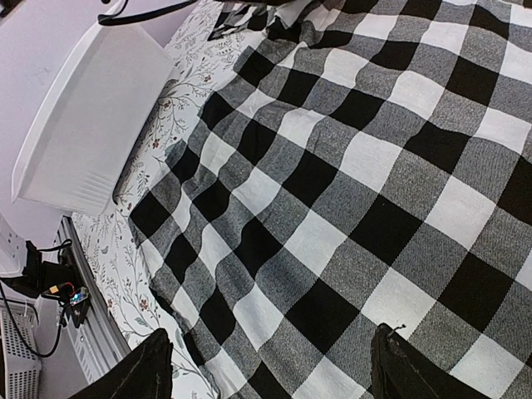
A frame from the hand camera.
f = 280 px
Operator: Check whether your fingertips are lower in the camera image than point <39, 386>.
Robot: No.
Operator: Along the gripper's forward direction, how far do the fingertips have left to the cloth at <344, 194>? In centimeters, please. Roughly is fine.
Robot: Approx. 13 centimeters.
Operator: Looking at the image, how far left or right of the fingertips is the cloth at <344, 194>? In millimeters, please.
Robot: 59 millimeters right.
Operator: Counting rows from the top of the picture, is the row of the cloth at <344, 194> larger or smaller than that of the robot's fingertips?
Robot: Smaller.
